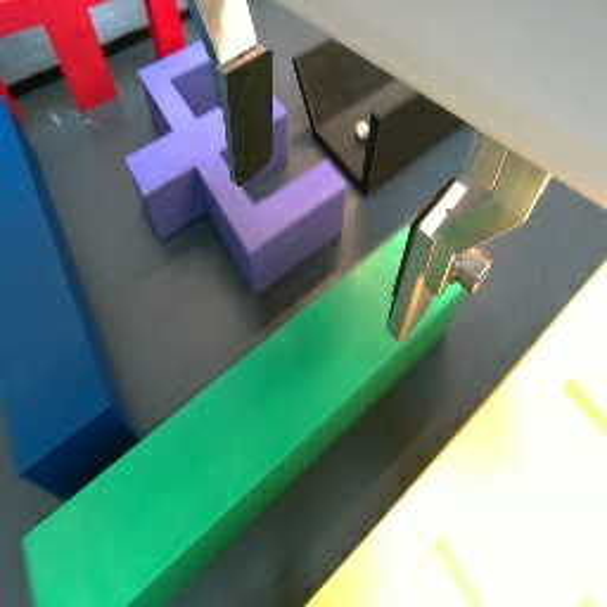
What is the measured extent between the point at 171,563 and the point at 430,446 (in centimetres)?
12.3

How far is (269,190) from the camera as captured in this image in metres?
0.256

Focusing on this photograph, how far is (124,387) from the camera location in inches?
7.70

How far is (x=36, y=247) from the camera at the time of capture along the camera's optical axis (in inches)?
7.39

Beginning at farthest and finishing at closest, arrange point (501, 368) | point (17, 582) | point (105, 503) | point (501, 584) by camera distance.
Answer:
point (501, 368) → point (17, 582) → point (105, 503) → point (501, 584)

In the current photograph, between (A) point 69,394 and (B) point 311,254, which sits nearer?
(A) point 69,394

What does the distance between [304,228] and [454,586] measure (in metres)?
0.148

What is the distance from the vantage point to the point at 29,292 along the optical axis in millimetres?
177

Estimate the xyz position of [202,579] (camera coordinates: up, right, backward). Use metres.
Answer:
(-0.089, -0.040, -0.159)

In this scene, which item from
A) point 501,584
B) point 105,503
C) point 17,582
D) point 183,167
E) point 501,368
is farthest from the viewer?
point 183,167

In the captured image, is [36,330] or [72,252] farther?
[72,252]

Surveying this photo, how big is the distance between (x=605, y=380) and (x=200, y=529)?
157 millimetres

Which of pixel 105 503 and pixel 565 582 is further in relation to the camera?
pixel 105 503

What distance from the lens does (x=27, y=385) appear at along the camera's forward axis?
0.514 ft

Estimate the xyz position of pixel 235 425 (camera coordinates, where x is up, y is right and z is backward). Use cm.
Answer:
(-3.6, -2.4, -15.0)

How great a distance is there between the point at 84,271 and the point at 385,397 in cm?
18.8

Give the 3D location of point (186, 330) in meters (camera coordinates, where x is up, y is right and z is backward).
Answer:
(-0.010, -0.062, -0.210)

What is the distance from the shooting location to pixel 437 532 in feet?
0.384

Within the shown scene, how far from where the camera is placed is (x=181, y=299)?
0.219 meters

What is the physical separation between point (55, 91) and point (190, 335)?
22.4 cm

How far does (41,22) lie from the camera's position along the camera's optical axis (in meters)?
0.249

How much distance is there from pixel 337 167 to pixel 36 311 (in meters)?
0.193

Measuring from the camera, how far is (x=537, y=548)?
0.379ft
